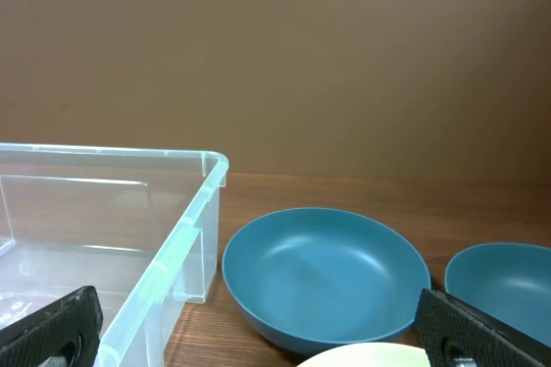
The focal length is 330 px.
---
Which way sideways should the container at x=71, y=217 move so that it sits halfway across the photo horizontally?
Right
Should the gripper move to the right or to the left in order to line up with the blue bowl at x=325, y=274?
Right
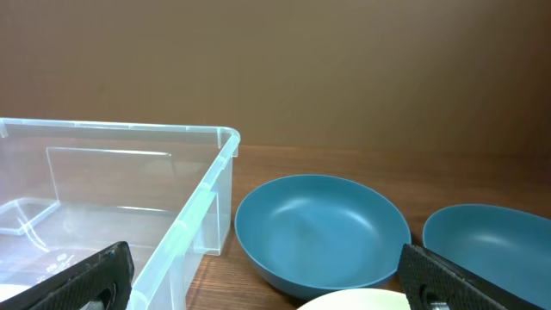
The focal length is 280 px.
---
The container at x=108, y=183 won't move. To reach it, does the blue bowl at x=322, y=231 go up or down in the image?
Up
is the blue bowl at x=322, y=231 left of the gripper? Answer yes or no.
No
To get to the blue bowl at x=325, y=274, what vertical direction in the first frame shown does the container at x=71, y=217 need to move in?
Down
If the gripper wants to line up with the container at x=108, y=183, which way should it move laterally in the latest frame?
Left
